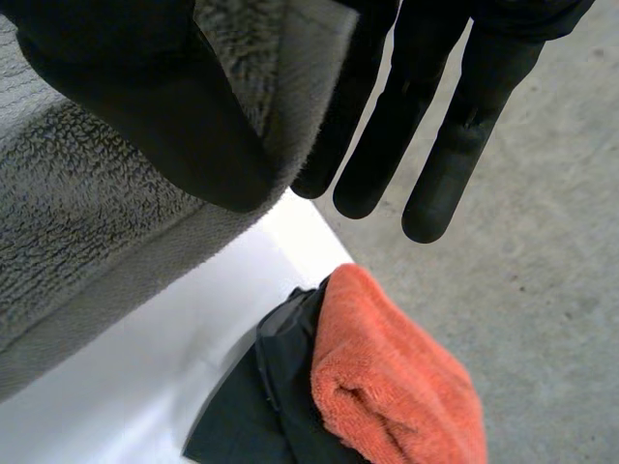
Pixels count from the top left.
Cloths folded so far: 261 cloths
camera-to-spot at pixel (370, 302) minus camera-to-spot at pixel (354, 445)? Tell me briefly.
About 10.5 cm further away.

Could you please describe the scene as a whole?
Black robotic fingers are positioned around the edge of a grey, plush cloth in the upper part of the view. Beneath it is a smooth white surface with a folded orange cloth and some black material at its edge. A speckled grey floor is visible to the right.

What depth would a depth sensor at the camera report for the spot at pixel (419, 430)? Answer in a sentence.
It's about 23.1 cm away.

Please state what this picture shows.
The picture shows black gripper fingers at a grey fleecy cloth, with an orange cloth and black material lying on a white surface below.

Compared with the point at (387, 388), is the spot at pixel (310, 309) closer to the camera? Write 1 for yes and 0 for no.
0

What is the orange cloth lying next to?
Black material

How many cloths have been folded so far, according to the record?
According to the record, 261 cloths have been folded so far.

